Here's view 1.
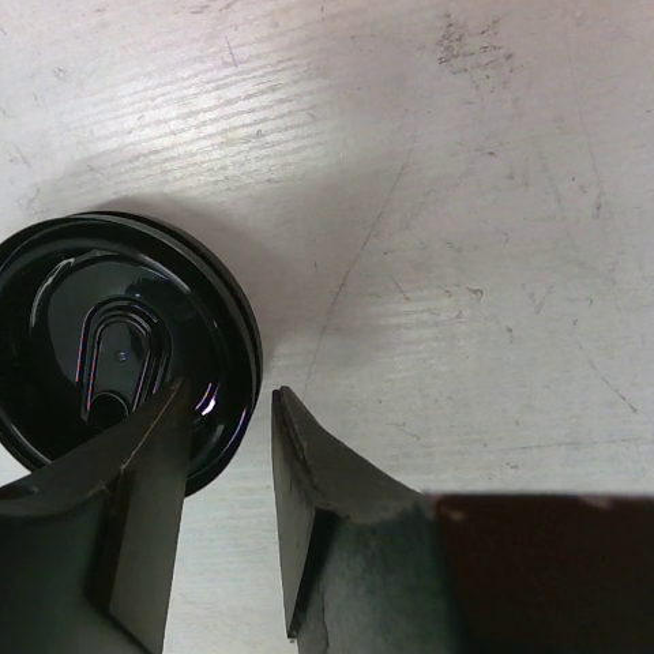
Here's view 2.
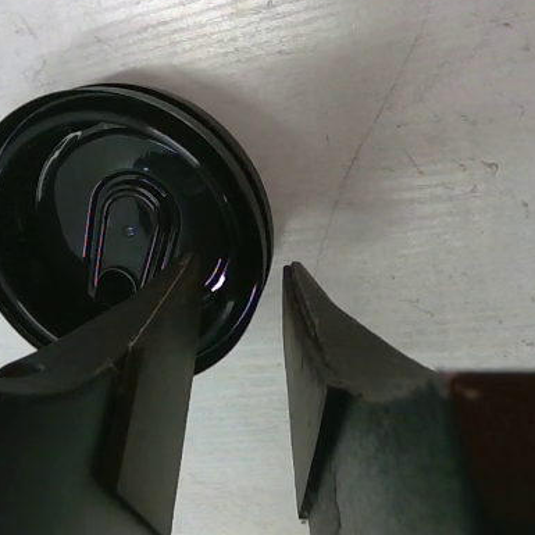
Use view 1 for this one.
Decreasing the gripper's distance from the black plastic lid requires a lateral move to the left.
